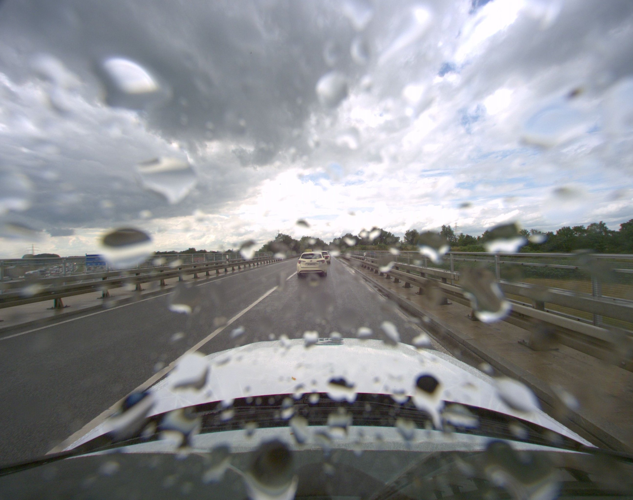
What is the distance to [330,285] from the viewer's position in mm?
10101

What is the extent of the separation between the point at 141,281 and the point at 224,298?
3.66 metres

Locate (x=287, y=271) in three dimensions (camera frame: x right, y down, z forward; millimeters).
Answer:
(-2410, 1658, 17077)

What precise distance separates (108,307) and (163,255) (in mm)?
9345

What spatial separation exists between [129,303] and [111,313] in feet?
3.78

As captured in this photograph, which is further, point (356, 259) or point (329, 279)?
point (356, 259)

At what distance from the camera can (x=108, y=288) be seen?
7.50m

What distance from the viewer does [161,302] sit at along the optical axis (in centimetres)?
722

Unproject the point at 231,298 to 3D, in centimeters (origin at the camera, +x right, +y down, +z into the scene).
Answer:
(-289, 160, 763)

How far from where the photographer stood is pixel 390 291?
800 cm

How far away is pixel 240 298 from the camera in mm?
7666

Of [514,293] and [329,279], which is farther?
[329,279]

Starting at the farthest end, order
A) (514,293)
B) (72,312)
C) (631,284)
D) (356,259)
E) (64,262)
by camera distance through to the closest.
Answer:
(631,284) → (356,259) → (64,262) → (72,312) → (514,293)

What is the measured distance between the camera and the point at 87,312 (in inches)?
241

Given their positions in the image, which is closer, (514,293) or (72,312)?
(514,293)

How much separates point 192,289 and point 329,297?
5755mm

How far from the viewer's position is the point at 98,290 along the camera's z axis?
7164mm

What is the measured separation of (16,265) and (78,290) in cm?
370

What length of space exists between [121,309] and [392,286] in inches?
336

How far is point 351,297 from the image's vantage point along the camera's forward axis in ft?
24.6

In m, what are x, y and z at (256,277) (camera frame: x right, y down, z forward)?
(-3.71, 1.66, 13.62)

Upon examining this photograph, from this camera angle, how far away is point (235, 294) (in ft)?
28.1

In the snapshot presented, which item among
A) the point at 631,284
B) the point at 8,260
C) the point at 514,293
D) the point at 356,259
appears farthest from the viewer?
the point at 631,284
